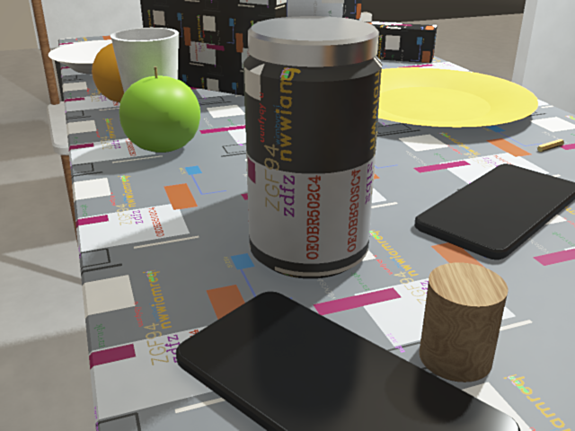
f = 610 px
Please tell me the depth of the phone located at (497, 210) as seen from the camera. 44.8 centimetres
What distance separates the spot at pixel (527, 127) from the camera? 62.9 centimetres
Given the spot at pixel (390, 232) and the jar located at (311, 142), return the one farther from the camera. the spot at pixel (390, 232)
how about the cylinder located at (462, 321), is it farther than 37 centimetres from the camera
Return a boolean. false
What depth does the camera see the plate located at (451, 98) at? 70.6 centimetres
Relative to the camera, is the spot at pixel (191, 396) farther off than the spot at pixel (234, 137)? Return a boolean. false
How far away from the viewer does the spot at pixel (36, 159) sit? 272.7 centimetres
